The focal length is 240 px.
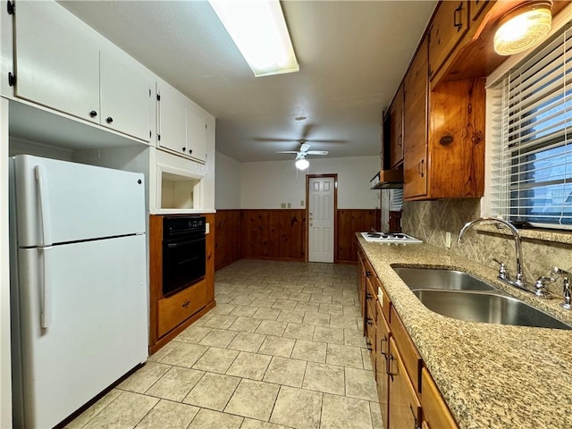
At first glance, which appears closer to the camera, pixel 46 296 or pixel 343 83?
pixel 46 296

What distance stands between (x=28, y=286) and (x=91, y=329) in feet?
1.48

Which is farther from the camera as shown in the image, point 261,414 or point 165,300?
point 165,300

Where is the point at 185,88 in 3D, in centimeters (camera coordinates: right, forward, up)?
(-95, 227, 119)

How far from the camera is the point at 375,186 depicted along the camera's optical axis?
3.14 m

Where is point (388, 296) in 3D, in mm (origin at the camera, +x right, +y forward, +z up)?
(465, 1094, -372)

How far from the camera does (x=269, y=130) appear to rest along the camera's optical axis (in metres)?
3.50

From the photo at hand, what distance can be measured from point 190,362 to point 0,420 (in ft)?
3.30

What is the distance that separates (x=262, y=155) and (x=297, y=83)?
298 cm

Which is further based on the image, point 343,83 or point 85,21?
point 343,83

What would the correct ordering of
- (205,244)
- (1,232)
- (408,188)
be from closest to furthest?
1. (1,232)
2. (408,188)
3. (205,244)

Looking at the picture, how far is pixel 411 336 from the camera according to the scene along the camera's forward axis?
2.42 feet

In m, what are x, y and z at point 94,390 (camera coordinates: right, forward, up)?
(-1.19, 1.49, -1.09)

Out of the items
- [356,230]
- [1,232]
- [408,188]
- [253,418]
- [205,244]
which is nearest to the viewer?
[1,232]

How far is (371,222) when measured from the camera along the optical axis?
209 inches

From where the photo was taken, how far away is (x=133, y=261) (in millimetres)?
1791

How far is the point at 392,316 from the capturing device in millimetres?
1071

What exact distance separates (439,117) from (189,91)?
2.15 metres

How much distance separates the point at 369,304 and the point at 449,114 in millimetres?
1396

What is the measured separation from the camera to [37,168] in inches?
48.2

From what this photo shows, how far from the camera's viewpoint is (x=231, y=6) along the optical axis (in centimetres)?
129

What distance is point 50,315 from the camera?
1258 millimetres

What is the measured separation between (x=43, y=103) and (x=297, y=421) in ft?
7.48
